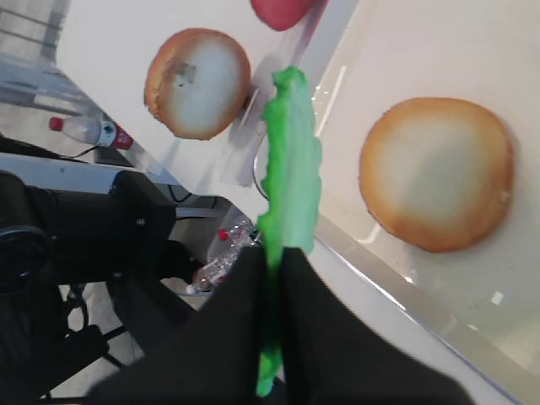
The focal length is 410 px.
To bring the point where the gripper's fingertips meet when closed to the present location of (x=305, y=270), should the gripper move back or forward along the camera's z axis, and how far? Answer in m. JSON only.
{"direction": "back", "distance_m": 0.021}

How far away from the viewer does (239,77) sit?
1.181 ft

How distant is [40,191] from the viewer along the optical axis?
41.3 centimetres

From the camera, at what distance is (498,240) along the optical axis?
0.25 meters

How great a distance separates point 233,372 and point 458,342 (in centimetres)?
22.7

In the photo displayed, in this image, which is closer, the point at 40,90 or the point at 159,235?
the point at 159,235

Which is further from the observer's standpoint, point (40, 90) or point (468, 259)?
point (40, 90)

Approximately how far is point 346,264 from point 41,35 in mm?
2900

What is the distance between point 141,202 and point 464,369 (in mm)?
350

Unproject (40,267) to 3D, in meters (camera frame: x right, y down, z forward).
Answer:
(-0.218, 0.072, 0.390)

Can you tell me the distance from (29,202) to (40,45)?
8.738ft

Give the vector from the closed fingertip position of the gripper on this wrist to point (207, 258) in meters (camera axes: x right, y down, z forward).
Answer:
(-0.273, 0.263, 1.599)

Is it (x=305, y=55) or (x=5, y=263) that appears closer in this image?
(x=305, y=55)

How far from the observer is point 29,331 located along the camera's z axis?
1709mm

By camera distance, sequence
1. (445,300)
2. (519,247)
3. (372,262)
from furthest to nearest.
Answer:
(372,262) → (445,300) → (519,247)

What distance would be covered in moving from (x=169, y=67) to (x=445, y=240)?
9.00 inches

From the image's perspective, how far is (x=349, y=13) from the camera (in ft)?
1.06

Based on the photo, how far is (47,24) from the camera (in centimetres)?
254.3

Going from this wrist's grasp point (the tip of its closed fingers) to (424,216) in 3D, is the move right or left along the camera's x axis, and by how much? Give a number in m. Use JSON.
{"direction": "right", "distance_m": 0.098}

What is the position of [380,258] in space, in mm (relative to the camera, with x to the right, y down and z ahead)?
(78, 49, 295)

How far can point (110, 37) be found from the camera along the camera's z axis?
55.2 centimetres

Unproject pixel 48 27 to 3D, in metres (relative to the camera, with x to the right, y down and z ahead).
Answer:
(-1.381, -1.002, 2.562)

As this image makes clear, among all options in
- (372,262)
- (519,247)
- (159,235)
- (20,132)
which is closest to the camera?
(519,247)

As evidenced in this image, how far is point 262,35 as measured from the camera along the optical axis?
1.260 feet

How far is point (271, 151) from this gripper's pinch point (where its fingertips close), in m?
0.04

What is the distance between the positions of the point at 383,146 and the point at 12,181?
0.34 m

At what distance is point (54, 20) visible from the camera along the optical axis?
256.9 centimetres
